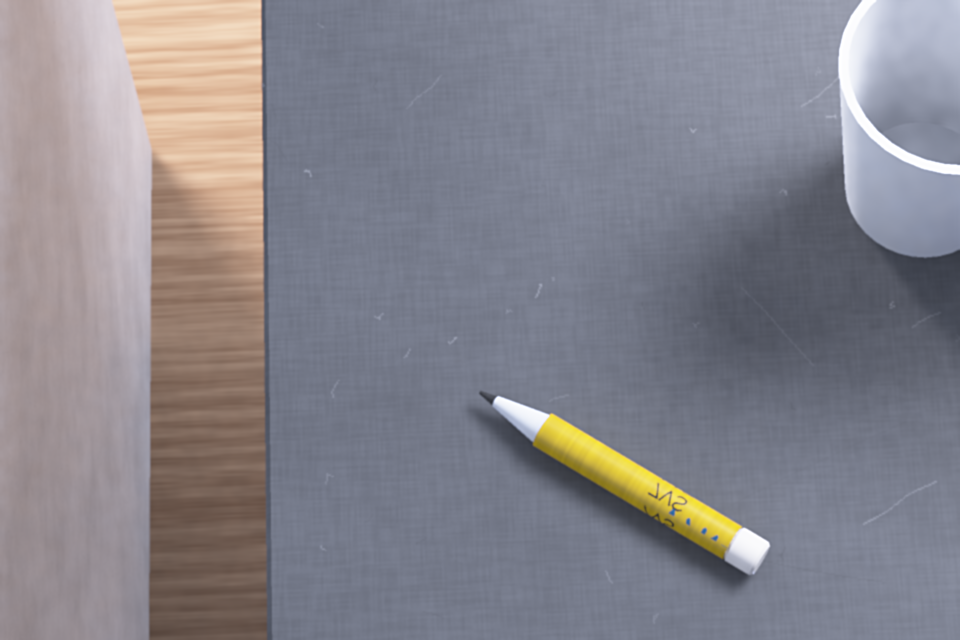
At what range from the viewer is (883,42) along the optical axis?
1094 millimetres

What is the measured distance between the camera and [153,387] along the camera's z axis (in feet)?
6.675

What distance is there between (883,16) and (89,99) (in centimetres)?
78.2

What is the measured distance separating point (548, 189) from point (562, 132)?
0.081ft

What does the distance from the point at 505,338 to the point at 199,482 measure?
91.0 centimetres

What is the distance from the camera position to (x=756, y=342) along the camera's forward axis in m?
1.125

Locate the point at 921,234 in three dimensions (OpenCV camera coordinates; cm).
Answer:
(16.2, -3.1, 110.9)

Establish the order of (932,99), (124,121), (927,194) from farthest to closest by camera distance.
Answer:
1. (124,121)
2. (932,99)
3. (927,194)

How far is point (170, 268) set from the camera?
206.7 centimetres

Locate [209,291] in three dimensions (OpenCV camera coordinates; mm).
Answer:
(-184, -19, 2060)

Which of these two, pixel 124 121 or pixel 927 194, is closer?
pixel 927 194

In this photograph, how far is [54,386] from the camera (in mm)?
1574

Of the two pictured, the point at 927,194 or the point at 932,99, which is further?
the point at 932,99

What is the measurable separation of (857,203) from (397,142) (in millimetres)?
177

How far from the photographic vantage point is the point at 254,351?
2.043 metres

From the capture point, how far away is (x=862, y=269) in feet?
3.724

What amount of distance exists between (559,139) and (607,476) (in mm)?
142

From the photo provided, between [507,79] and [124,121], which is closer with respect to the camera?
[507,79]

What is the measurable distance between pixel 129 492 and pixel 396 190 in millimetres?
781

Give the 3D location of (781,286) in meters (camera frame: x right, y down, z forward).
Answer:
(0.113, -0.013, 1.133)

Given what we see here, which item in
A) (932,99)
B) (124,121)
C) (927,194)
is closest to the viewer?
(927,194)

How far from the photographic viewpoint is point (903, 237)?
1.118m

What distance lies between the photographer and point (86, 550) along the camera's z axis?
167.6 cm
